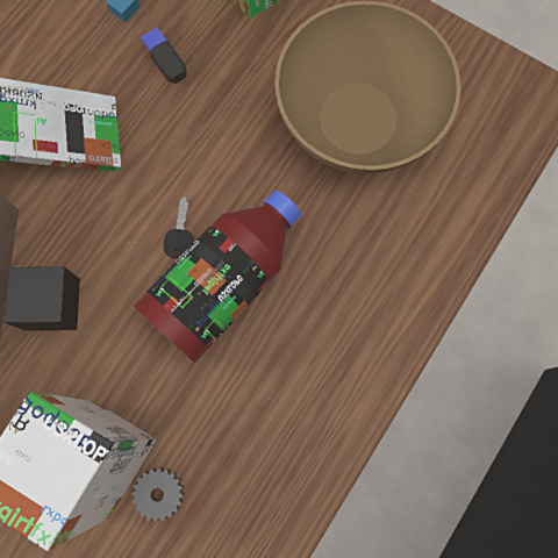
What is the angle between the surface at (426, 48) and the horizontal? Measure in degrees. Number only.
70
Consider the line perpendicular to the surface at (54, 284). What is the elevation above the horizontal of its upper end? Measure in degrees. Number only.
90
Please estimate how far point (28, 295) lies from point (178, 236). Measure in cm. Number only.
13
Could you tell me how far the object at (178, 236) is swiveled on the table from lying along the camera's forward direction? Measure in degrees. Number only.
4
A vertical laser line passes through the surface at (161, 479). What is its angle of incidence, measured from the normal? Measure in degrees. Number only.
1
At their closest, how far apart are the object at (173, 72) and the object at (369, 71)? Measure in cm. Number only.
10
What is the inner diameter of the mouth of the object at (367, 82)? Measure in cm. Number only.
14
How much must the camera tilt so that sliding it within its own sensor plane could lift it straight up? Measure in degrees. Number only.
77
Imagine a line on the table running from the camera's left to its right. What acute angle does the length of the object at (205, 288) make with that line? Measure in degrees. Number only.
48
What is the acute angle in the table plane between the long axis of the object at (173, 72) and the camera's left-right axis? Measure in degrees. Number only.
56
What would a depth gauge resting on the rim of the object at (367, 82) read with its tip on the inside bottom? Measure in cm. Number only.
6
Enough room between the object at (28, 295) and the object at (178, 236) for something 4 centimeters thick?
yes
